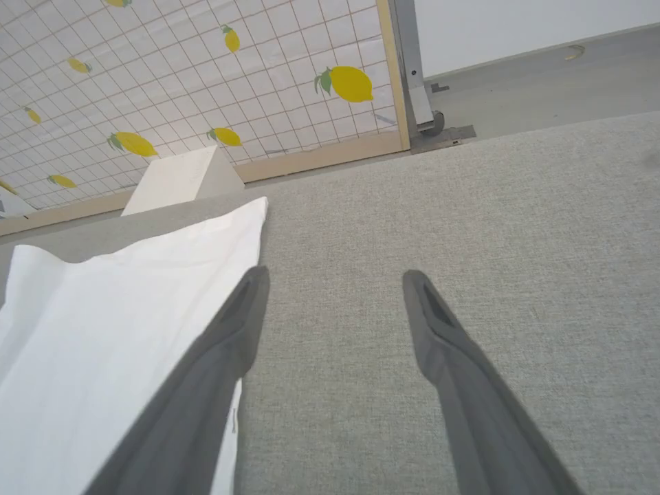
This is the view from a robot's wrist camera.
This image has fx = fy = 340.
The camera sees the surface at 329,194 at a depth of 12 in.
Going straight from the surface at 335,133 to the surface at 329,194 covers 22 in.
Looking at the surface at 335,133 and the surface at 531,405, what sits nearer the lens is the surface at 531,405.
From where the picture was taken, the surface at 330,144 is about 34 in away.
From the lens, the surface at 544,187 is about 9 in away.
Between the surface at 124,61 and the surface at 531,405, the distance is 36 in.
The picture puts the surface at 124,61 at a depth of 28 in.
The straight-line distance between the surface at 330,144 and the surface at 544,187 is 26 in.
